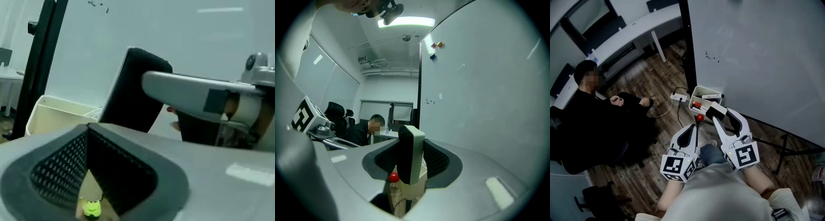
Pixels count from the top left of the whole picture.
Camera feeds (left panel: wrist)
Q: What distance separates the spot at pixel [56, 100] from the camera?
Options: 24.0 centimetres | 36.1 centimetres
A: 24.0 centimetres
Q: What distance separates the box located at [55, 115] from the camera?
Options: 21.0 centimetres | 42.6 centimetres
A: 21.0 centimetres
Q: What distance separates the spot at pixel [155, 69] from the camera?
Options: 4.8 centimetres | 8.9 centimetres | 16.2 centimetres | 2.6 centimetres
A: 16.2 centimetres
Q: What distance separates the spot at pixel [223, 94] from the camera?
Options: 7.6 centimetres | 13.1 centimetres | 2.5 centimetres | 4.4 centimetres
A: 13.1 centimetres
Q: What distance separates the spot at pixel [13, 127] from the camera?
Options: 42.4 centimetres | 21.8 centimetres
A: 21.8 centimetres
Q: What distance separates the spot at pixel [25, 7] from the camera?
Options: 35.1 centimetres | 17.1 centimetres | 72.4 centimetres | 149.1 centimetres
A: 149.1 centimetres
